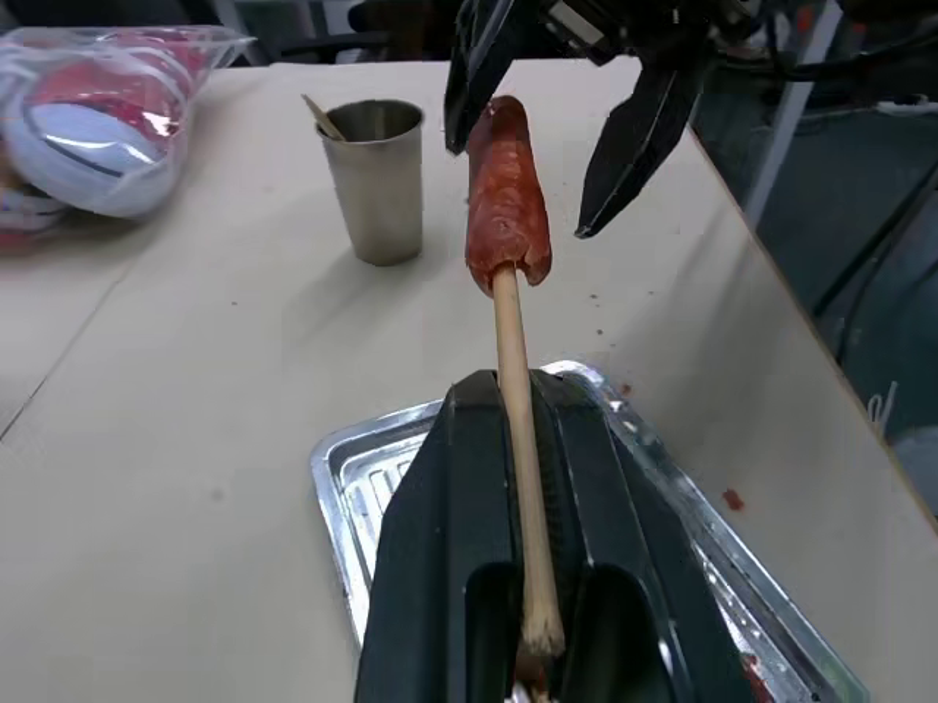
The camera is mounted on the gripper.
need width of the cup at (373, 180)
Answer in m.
0.051m

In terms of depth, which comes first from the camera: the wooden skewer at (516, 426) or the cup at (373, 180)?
The wooden skewer

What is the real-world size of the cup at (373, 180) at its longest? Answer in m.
0.097m

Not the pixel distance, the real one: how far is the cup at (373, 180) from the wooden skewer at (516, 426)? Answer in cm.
28.0cm

